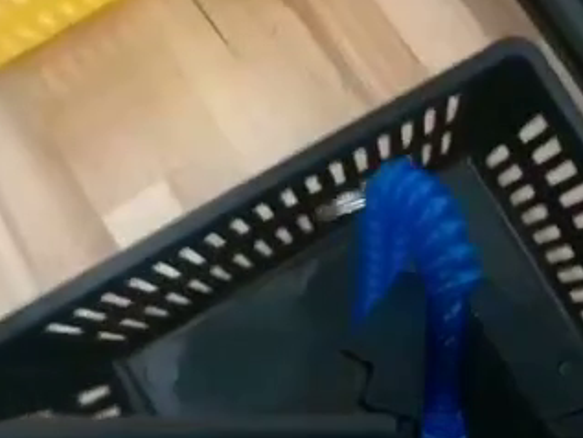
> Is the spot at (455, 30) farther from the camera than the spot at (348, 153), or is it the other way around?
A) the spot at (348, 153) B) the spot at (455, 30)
B)
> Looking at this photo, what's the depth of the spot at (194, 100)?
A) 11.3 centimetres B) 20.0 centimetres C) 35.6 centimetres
B)
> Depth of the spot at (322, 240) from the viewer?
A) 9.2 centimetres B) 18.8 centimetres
B)
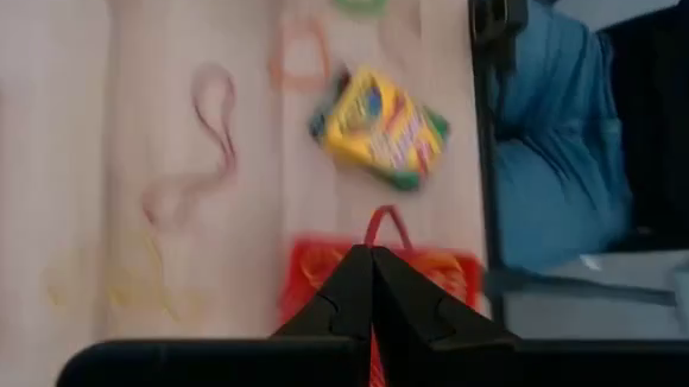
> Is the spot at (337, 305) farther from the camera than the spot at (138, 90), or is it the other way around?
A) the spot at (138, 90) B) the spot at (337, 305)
A)
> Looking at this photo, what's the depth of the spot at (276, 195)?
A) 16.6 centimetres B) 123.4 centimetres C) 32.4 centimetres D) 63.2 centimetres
C)
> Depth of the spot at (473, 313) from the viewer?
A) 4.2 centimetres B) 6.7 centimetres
B)
